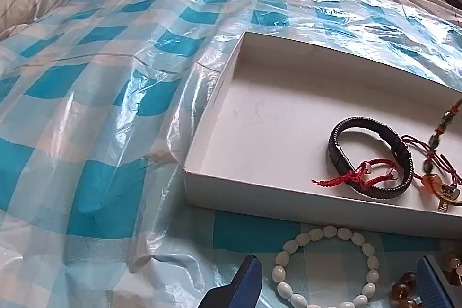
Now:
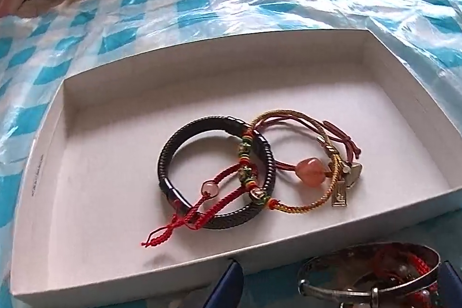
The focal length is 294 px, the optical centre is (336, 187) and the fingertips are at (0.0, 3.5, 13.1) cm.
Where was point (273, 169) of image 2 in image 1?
[410, 170]
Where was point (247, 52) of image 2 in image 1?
[391, 81]
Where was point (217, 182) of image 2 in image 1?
[370, 164]
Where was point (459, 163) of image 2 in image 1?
out of view
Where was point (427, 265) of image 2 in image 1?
out of view
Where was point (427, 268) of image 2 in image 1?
out of view
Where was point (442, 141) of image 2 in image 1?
out of view
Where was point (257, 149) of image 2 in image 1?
[401, 156]
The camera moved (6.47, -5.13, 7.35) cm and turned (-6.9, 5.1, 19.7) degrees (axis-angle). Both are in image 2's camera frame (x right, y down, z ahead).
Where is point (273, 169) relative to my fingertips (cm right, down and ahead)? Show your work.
In image 1: (410, 170)
Lens distortion: small
With the camera's turn undone = (410, 170) rotated by (6.9, -5.1, -19.7) degrees = (368, 116)
Parallax in x = 368 - 273 = 95 px
Pixels from centre = 368 - 336 = 32 px
Depth = (focal length * move right - pixels from centre * move ahead) / parallax = (294 * 6.47 - 32 * 7.35) / 95 = (1902.18 - 235.2) / 95 = 1666.98 / 95 = 17.5 cm
Right of the camera = (x - centre x) * depth / focal length = (273 - 336) * 17.5 / 294 = -3.8 cm
Down from the camera = (y - centre y) * depth / focal length = (169 - 187) * 17.5 / 294 = -1.1 cm
From the fingertips = (right, down, depth) - fingertips = (-3.8, -1.1, 17.5) - (0.0, 3.5, 13.1) = (-3.8, -4.6, 4.4) cm
Between the fingers? no
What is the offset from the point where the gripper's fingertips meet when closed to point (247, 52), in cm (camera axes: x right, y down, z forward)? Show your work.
In image 1: (391, 81)
Lens distortion: too large to triangulate
Depth: about 21.9 cm
Right of the camera: about -7.5 cm
Down from the camera: about -11.3 cm
From the fingertips = (right, down, depth) - fingertips = (-7.5, -11.3, 21.9) - (0.0, 3.5, 13.1) = (-7.5, -14.8, 8.8) cm
Between the fingers? no
